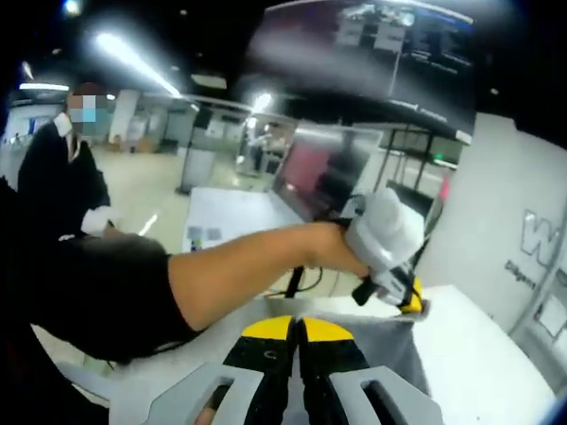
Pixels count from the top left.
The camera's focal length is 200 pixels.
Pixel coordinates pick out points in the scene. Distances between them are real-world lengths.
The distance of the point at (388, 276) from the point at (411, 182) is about 3.76 m.
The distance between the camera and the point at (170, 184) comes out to 3.25 m.
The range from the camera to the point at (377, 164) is 4.09 m.
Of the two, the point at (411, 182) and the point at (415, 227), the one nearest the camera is the point at (415, 227).
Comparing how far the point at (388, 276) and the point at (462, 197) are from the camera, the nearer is the point at (388, 276).
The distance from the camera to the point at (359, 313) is 0.41 m.
